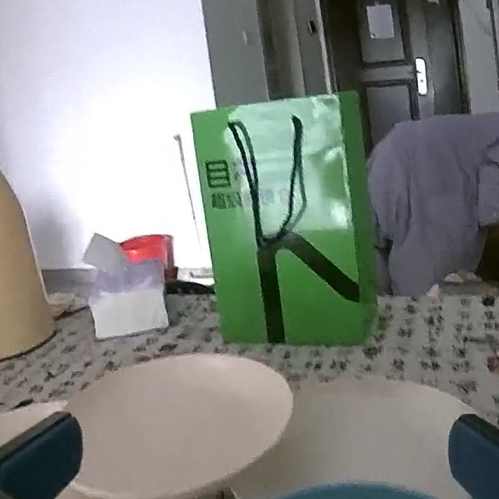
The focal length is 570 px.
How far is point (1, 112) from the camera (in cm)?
341.0
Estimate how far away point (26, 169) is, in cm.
350.5
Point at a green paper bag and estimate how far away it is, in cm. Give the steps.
Position in the image: (280, 167)
Endpoints: (274, 101), (301, 344)
Size in pixels = √((301 − 274)² + (344 − 101)²) = 244 px
Actual size ≈ 27.9 cm
Depth = focal length × actual size / size in pixels = 570 × 27.9 / 244 = 65.2 cm
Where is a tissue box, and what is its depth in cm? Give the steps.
Position in the image: (129, 294)
Endpoints: (90, 305), (163, 292)
Size in pixels = √((163 − 90)² + (305 − 292)²) = 74 px
Actual size ≈ 10.2 cm
Depth = focal length × actual size / size in pixels = 570 × 10.2 / 74 = 78.6 cm
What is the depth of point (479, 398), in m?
0.497
